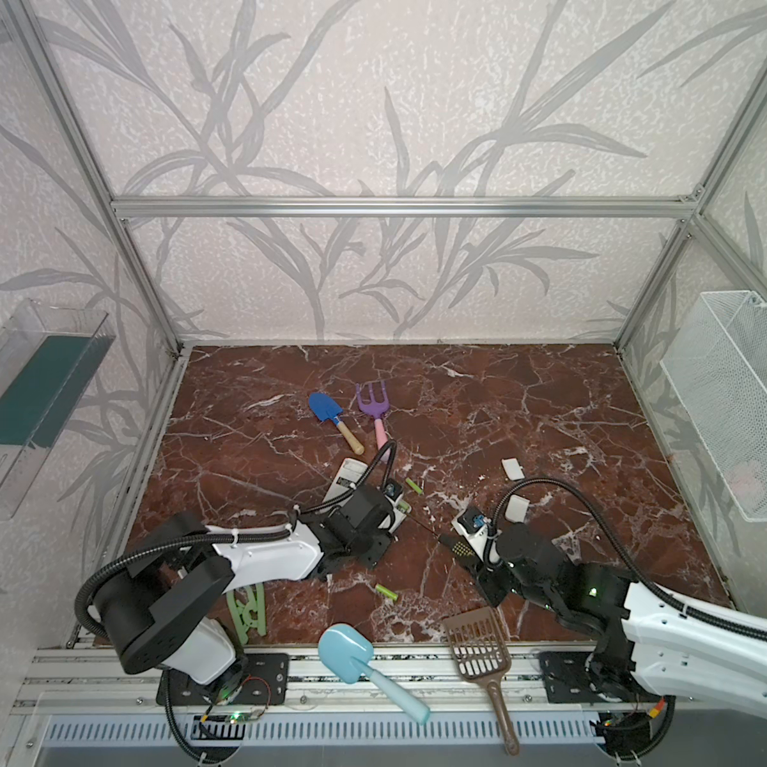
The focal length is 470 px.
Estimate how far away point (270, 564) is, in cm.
55.5
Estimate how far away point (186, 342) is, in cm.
128.2
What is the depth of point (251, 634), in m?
0.800
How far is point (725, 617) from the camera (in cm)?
50.4
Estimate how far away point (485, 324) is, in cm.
125.8
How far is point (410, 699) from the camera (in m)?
0.729
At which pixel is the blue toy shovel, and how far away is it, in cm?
(324, 407), 112.6 cm
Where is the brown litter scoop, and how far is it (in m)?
(479, 639), 0.797 m
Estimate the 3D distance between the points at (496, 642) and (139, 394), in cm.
94.8
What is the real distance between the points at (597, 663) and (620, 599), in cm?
16.8
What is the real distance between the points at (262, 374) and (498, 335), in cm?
63.7
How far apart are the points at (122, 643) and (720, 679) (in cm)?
66.2
